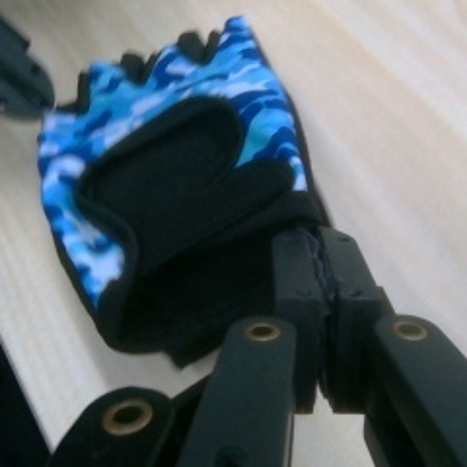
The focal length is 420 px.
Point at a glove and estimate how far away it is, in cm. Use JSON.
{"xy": [174, 166], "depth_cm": 13.4}
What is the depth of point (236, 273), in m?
0.120
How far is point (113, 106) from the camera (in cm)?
15.2
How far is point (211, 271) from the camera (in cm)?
12.0
